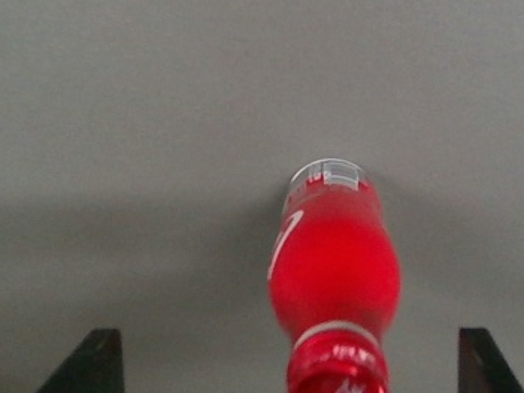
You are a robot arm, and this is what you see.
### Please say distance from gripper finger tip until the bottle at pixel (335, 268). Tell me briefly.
The gap between the jaw tips and the bottle at pixel (335, 268) is about 1.8 inches.

